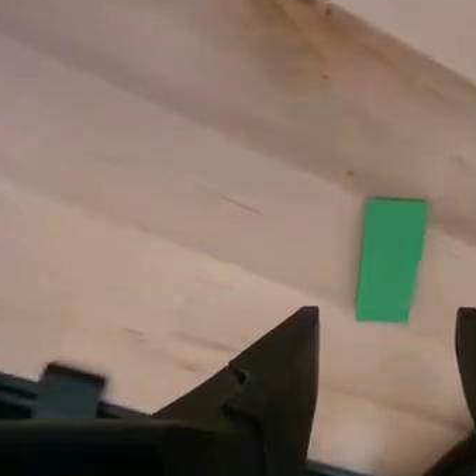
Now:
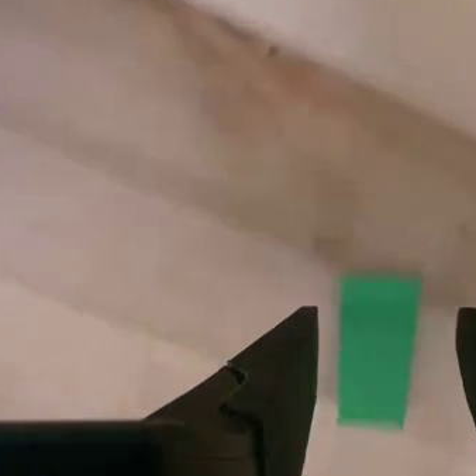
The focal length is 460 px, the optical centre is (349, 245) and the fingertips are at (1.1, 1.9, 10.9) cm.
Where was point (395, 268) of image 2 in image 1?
[408, 194]
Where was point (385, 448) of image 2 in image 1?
[392, 342]
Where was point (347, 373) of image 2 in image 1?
[365, 282]
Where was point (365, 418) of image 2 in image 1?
[377, 319]
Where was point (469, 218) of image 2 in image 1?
[467, 154]
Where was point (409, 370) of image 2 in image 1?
[415, 277]
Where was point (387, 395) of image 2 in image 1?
[396, 299]
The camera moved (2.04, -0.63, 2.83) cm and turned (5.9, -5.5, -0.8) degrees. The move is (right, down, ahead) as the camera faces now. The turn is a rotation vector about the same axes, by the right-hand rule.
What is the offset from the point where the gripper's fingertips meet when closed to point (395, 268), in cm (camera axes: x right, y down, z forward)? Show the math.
In image 1: (408, 194)
Lens distortion: small
Corrected for the turn = (408, 194) rotated by (-5.9, 5.5, 0.8) degrees = (454, 242)
Shift in x = 454 − 395 = 59 px
Pixels from centre = 454 − 349 = 105 px
Depth = (focal length × move right − pixels from centre × move ahead) ÷ shift = (460 × 2.04 − 105 × 2.83) ÷ 59 = (938.4 − 297.15) ÷ 59 = 641.25 ÷ 59 = 10.9 cm
Right of the camera = (x − centre x) × depth ÷ focal length = (395 − 349) × 10.9 ÷ 460 = 1.1 cm
Down from the camera = (y − centre y) × depth ÷ focal length = (268 − 245) × 10.9 ÷ 460 = 0.5 cm
Offset = (right, down, depth) − fingertips = (1.1, 0.5, 10.9) − (1.1, 1.9, 10.9) = (0.0, -1.4, 0.0) cm
Between the fingers? maybe
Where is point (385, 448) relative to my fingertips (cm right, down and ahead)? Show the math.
In image 1: (392, 342)
Lens distortion: small
Corrected for the turn = (392, 342) rotated by (-5.9, 5.5, 0.8) degrees = (437, 395)
Shift in y = 395 − 448 = -53 px
Pixels from centre = 395 − 245 = 150 px
Depth = (focal length × move down − pixels from centre × move ahead) ÷ shift = (460 × (-0.63) − 150 × 2.83) ÷ (-53) = (-289.8 − 424.5) ÷ (-53) = -714.3 ÷ (-53) = 13.5 cm
Right of the camera = (x − centre x) × depth ÷ focal length = (385 − 349) × 13.5 ÷ 460 = 1.1 cm
Down from the camera = (y − centre y) × depth ÷ focal length = (448 − 245) × 13.5 ÷ 460 = 6.0 cm
Offset = (right, down, depth) − fingertips = (1.1, 6.0, 13.5) − (1.1, 1.9, 10.9) = (0.0, 4.1, 2.6) cm
Between the fingers? no
